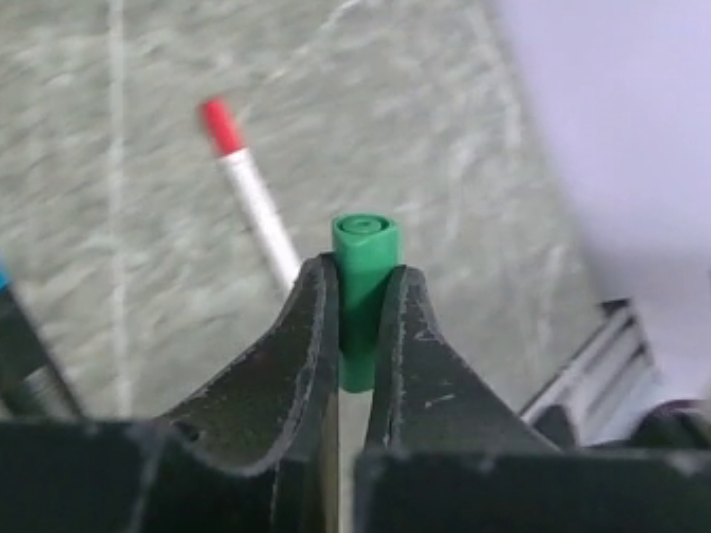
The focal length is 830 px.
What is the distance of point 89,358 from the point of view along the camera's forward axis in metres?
0.374

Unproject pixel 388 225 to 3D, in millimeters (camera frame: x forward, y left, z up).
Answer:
(143, -6, 7)

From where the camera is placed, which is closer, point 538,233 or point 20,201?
point 20,201

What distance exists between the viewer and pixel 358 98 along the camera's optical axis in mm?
552

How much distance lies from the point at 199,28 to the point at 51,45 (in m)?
0.094

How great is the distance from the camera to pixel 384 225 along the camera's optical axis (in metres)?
0.144

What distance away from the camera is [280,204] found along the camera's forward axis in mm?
478

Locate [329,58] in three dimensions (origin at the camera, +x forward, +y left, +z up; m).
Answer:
(0.536, 0.017, 0.137)

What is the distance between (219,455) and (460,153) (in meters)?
0.578

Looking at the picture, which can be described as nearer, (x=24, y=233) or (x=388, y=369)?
(x=388, y=369)

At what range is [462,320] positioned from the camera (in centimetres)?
59.1

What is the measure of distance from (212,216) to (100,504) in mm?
410

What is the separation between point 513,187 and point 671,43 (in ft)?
0.635

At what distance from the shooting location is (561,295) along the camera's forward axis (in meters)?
0.708

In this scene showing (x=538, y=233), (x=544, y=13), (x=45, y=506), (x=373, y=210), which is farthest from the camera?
(x=544, y=13)

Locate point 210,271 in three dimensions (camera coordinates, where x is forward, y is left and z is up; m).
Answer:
(0.431, 0.073, -0.002)

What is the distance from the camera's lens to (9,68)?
14.48 inches

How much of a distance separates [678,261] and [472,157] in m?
0.246

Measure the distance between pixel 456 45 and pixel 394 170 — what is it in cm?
15.8

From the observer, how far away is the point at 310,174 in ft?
1.644

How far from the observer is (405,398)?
0.089 m

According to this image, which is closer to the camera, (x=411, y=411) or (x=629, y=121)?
(x=411, y=411)

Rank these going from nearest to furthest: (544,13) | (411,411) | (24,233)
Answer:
(411,411) → (24,233) → (544,13)
